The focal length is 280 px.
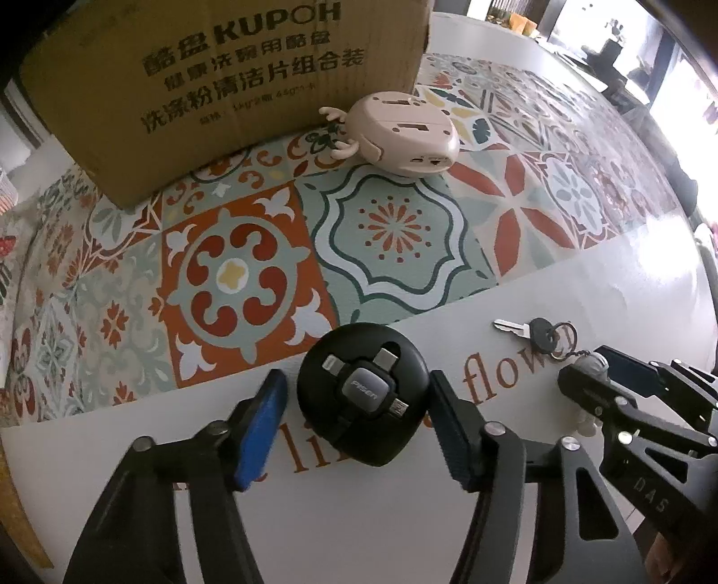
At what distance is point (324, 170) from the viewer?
156mm

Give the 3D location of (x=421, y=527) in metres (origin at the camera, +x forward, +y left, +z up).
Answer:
(0.107, -0.034, -0.115)

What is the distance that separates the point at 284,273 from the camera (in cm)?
13.8

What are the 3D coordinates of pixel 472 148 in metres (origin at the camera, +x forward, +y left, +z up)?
(0.172, -0.088, 0.119)

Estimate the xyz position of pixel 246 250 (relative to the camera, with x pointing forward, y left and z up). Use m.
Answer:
(0.140, 0.060, 0.030)

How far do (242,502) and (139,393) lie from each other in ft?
0.273

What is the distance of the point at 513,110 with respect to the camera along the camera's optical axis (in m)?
0.197

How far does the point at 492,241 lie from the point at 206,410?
0.186 meters

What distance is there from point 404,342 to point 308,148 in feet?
0.459

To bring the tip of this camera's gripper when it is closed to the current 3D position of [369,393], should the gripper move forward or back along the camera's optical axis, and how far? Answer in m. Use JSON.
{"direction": "back", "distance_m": 0.032}

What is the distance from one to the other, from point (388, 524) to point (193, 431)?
0.110 meters

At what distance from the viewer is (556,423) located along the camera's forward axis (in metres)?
0.123

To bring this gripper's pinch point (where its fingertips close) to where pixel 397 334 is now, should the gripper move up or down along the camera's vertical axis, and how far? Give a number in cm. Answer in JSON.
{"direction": "up", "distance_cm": 2.3}

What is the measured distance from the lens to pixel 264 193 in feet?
0.493

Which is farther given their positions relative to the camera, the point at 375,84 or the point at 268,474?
the point at 375,84

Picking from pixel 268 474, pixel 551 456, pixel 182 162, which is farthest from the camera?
pixel 182 162

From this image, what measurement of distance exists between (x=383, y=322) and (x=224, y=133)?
0.488ft

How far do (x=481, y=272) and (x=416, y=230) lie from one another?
44 mm

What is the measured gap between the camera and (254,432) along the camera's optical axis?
78mm

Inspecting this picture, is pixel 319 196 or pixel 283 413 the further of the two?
pixel 319 196

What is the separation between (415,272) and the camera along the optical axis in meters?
0.141

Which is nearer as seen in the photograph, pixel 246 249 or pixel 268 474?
pixel 268 474

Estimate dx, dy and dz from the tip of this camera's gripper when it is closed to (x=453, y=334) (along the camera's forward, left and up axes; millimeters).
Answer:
(3, -50, 20)

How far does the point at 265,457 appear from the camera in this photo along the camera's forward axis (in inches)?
3.28

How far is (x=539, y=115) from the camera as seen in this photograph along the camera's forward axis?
0.203 meters

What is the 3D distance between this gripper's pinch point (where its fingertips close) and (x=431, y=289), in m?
0.059

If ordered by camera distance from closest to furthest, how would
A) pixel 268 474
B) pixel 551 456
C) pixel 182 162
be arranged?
pixel 551 456, pixel 268 474, pixel 182 162
